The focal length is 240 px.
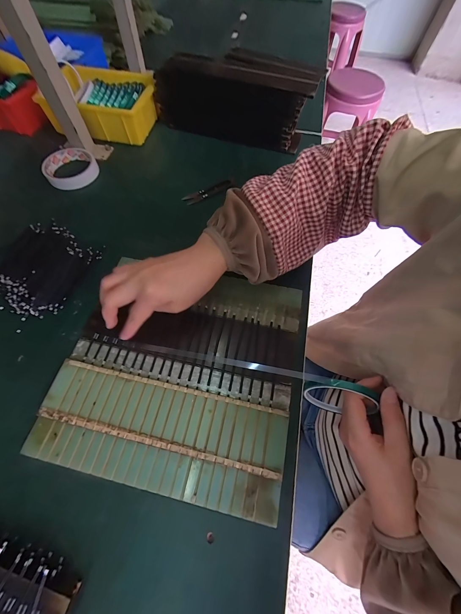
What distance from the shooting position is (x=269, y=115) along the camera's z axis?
0.43 m

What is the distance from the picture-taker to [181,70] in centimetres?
40.9

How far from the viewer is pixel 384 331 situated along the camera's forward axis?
0.26 m

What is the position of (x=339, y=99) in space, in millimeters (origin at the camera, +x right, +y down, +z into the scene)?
(500, -953, 1115)

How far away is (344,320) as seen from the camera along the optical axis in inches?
14.83

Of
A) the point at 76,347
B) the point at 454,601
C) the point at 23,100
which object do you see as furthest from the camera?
the point at 23,100

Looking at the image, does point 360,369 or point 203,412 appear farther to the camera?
point 360,369

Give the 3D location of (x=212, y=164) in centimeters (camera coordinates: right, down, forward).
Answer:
(-3.3, -26.5, 45.4)

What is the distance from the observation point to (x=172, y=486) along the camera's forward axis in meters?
0.24

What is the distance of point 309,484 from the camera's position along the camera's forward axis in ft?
1.19

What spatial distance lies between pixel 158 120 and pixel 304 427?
0.67 m

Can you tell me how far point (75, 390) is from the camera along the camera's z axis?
0.28 metres

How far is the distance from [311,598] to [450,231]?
107.3 centimetres

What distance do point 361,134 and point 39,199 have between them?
48.8 centimetres

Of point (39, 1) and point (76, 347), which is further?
point (39, 1)

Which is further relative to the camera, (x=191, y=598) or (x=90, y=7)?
(x=90, y=7)

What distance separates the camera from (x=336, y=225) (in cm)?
32.9

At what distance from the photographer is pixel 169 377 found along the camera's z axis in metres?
0.29

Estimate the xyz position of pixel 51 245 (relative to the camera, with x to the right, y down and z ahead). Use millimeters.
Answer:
(-258, -88, 352)

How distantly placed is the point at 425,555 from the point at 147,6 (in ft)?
3.72

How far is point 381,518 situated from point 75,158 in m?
0.69

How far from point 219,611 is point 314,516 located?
7.56 inches

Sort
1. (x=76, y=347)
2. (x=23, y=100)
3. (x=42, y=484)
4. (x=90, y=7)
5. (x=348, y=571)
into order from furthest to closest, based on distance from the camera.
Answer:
(x=90, y=7)
(x=23, y=100)
(x=348, y=571)
(x=76, y=347)
(x=42, y=484)
